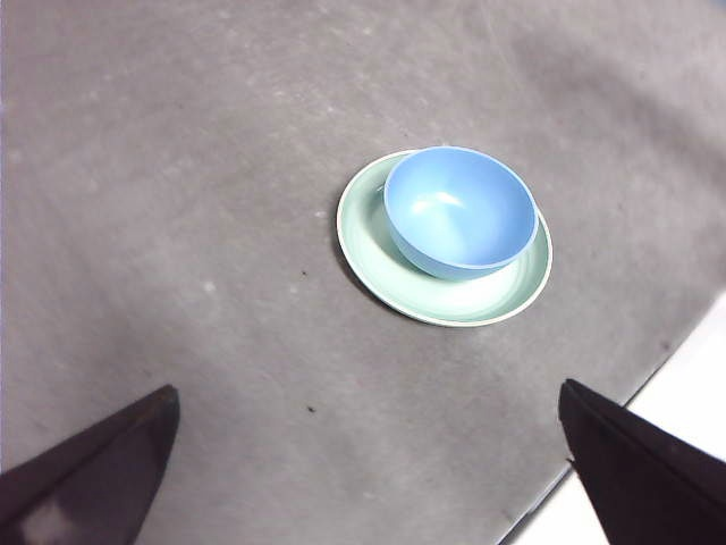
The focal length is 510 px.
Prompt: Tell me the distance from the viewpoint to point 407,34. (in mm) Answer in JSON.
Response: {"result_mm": 667}

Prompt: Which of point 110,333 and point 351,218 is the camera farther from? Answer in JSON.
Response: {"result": "point 351,218"}

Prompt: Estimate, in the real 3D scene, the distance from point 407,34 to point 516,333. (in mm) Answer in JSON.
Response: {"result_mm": 428}

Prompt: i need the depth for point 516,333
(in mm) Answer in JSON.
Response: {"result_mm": 450}

